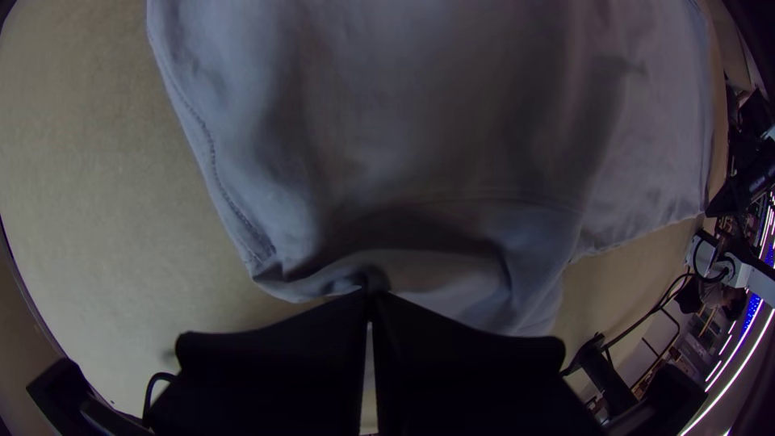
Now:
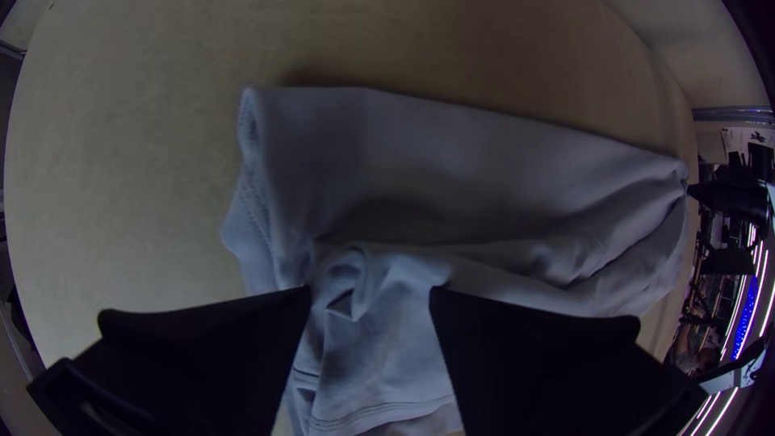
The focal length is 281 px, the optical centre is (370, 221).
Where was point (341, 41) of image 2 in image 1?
out of view
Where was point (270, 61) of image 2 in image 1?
out of view
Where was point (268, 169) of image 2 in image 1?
moved
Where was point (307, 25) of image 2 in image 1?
out of view
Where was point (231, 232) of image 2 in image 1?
moved
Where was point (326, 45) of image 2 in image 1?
out of view
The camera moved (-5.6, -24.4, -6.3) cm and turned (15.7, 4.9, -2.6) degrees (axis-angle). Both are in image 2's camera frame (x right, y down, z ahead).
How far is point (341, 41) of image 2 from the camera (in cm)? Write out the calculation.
Same point in image 1: out of view, so can't triangulate
Estimated depth ≈ 12.5 cm
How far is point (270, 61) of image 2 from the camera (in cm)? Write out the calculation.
Same point in image 1: out of view, so can't triangulate
Estimated depth ≈ 12.0 cm
